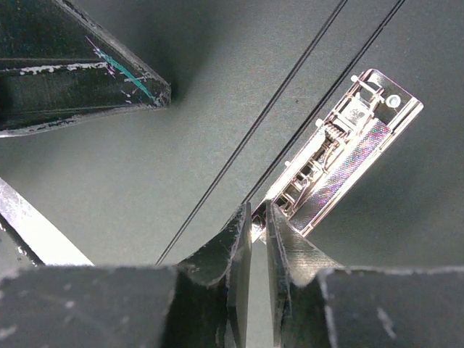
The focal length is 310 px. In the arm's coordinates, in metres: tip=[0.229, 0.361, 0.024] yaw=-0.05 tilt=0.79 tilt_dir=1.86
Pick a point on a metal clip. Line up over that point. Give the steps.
Metal clip: pixel (341, 156)
Spot straight below the gripper: (267, 203)
Offset right in the picture ~ 0.037 m
Offset up in the picture ~ 0.026 m
Picture right, in the arm's axes = (cos(yaw), sin(yaw)) = (cos(-0.05), sin(-0.05)) = (0.999, -0.050)
Picture up, in the arm's axes = (-sin(yaw), cos(yaw)) = (0.050, 0.999)
Move = offset right * picture right + offset up * picture up = 0.037 * (0.999, -0.050) + 0.026 * (0.050, 0.999) = (0.038, 0.024) m
Goal = tip + move = (0.229, 0.361) + (0.038, 0.024) = (0.267, 0.385) m
Length of the move = sqrt(0.038**2 + 0.024**2) = 0.045 m
Lined up before moving (within 0.02 m)? 0.045 >= 0.02, so no
